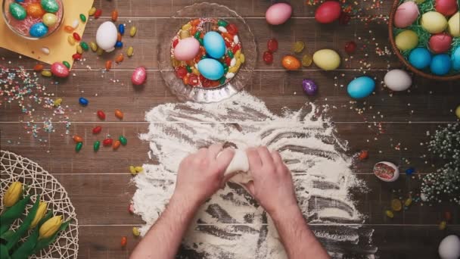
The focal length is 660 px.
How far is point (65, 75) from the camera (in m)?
1.294
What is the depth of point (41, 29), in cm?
126.3
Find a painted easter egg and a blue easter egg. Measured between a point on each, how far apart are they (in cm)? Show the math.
Painted easter egg: at (107, 36), depth: about 126.9 cm
Blue easter egg: at (361, 87), depth: about 127.1 cm
Offset across the image: about 50.0 cm
Depth offset = 127.1 - 126.9 = 0.2 cm
Distance = sqrt(offset across the image^2 + depth offset^2) = sqrt(50.0^2 + 0.2^2) = 50.0 cm
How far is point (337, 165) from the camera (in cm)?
131.5
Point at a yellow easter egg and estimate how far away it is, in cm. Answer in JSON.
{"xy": [327, 59], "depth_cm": 127.1}
